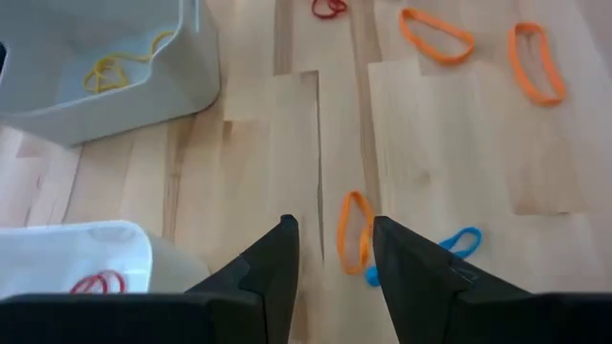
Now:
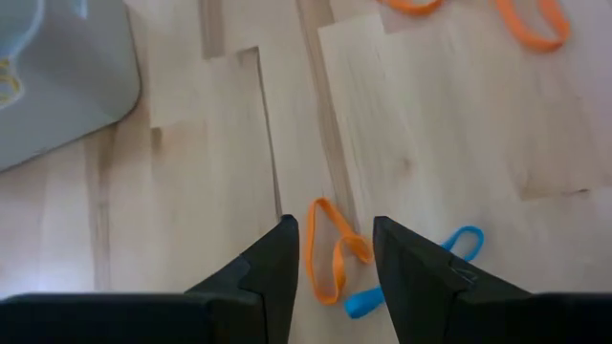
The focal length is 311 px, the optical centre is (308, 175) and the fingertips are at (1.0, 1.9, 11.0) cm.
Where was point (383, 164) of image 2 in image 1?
[408, 173]
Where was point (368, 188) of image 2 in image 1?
[393, 189]
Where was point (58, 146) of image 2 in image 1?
[148, 124]
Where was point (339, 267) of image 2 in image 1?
[365, 246]
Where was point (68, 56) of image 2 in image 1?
[184, 59]
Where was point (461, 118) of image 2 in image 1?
[474, 147]
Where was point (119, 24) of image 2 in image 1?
[211, 40]
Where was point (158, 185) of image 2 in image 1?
[223, 167]
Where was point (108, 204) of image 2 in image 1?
[180, 176]
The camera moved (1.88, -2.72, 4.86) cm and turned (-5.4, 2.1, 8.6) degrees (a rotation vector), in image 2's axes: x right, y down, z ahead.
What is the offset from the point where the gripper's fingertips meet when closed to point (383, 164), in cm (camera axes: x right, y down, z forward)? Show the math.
Same point in image 1: (408, 173)
Lens distortion: small
With the camera's turn undone = (408, 173) rotated by (5.4, -2.1, -8.6) degrees = (393, 130)
Parallax in y = 130 − 164 = -34 px
Pixels from centre = 130 − 175 = -45 px
Depth = (focal length × move down − pixels from centre × move ahead) / parallax = (311 × (-2.72) − (-45) × 4.86) / (-34) = (-845.92 − (-218.7)) / (-34) = -627.22 / (-34) = 18.4 cm
Right of the camera = (x − centre x) × depth / focal length = (383 − 308) × 18.4 / 311 = 4.4 cm
Down from the camera = (y − centre y) × depth / focal length = (164 − 175) × 18.4 / 311 = -0.7 cm
From the fingertips = (right, down, depth) − fingertips = (4.4, -0.7, 18.4) − (1.0, 1.9, 11.0) = (3.4, -2.6, 7.4) cm
Would the fingertips close on that exact spot? no
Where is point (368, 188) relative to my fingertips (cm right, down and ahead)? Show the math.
Same point in image 1: (393, 189)
Lens distortion: small
With the camera's turn undone = (393, 189) rotated by (5.4, -2.1, -8.6) degrees = (380, 148)
Parallax in y = 148 − 188 = -40 px
Pixels from centre = 148 − 175 = -27 px
Depth = (focal length × move down − pixels from centre × move ahead) / parallax = (311 × (-2.72) − (-27) × 4.86) / (-40) = (-845.92 − (-131.22)) / (-40) = -714.7 / (-40) = 17.9 cm
Right of the camera = (x − centre x) × depth / focal length = (368 − 308) × 17.9 / 311 = 3.5 cm
Down from the camera = (y − centre y) × depth / focal length = (188 − 175) × 17.9 / 311 = 0.7 cm
From the fingertips = (right, down, depth) − fingertips = (3.5, 0.7, 17.9) − (1.0, 1.9, 11.0) = (2.5, -1.2, 6.9) cm
Would the fingertips close on that exact spot? no
